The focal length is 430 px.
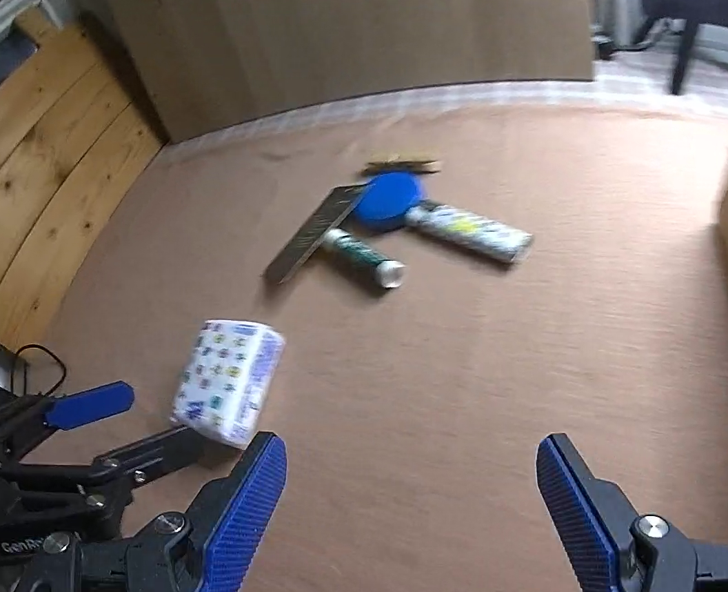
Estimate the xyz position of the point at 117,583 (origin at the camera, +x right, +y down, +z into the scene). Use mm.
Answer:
(-49, 52, 57)

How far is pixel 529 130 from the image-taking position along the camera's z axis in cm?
31.1

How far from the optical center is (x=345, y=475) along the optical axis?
207 mm

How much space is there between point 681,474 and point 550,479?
12.0cm

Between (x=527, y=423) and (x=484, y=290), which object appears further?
(x=484, y=290)

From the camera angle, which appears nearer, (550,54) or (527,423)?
(527,423)

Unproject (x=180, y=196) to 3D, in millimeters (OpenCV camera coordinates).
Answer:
(-208, -114, 441)

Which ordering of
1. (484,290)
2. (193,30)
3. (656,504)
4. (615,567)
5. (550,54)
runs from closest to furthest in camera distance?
(615,567), (656,504), (484,290), (550,54), (193,30)

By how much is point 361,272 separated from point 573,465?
0.687ft

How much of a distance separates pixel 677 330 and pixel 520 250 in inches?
4.16

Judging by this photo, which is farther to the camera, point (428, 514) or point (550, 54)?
point (550, 54)

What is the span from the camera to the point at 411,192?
0.290 metres

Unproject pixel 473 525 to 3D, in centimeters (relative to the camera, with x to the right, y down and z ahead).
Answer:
(4.9, 10.6, 17.1)

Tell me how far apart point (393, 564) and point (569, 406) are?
116 millimetres

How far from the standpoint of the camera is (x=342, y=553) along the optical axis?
18.4cm

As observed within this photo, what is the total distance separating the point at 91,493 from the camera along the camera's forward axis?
115 millimetres

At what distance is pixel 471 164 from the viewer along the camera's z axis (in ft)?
1.006

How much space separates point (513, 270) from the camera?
24.2cm

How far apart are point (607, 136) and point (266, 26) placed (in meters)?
0.366

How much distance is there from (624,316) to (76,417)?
0.313m

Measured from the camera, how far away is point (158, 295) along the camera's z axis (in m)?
0.352

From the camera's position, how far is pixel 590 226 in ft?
0.787

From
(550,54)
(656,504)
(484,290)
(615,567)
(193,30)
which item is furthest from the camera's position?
(193,30)
